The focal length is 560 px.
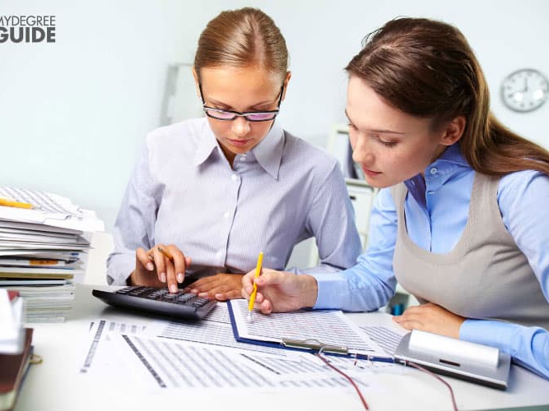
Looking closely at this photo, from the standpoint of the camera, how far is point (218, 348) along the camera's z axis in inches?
35.5

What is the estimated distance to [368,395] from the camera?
31.3 inches

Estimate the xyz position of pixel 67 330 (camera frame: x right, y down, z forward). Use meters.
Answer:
(-0.34, 0.20, 0.91)

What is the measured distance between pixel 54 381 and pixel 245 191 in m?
0.87

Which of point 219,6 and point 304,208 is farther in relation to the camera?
point 219,6

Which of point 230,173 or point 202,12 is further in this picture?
point 202,12

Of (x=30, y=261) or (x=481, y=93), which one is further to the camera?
(x=481, y=93)

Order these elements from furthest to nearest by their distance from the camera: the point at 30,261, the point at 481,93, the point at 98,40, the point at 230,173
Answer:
1. the point at 98,40
2. the point at 230,173
3. the point at 481,93
4. the point at 30,261

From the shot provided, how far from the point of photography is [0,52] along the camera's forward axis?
3.05m

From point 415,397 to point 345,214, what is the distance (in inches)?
31.3

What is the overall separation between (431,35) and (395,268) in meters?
0.51

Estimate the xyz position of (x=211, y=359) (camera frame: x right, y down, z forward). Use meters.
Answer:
(-0.10, 0.23, 0.84)

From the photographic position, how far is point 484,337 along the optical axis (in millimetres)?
1076

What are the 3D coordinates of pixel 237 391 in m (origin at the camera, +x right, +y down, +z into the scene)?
(-0.05, 0.25, 0.74)

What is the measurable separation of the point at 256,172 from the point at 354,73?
50 centimetres

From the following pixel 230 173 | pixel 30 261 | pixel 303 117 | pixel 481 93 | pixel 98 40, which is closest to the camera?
pixel 30 261

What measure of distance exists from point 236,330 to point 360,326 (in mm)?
322

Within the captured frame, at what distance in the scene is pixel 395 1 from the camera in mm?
3960

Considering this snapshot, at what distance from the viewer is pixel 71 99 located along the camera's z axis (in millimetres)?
3274

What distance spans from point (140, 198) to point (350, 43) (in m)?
2.91

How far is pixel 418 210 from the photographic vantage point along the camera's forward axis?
124 centimetres

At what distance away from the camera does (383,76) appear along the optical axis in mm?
1034

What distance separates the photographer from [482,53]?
12.6 ft
